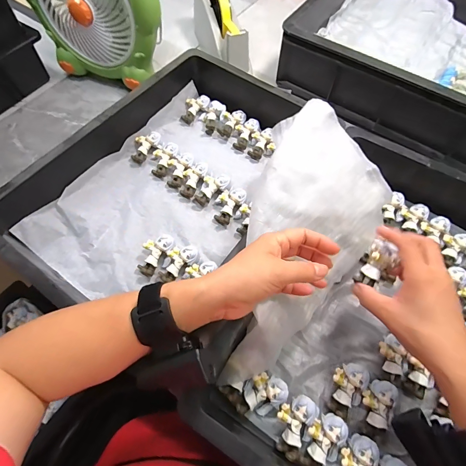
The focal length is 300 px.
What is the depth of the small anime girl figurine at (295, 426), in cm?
34.2
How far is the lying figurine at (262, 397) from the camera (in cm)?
34.9
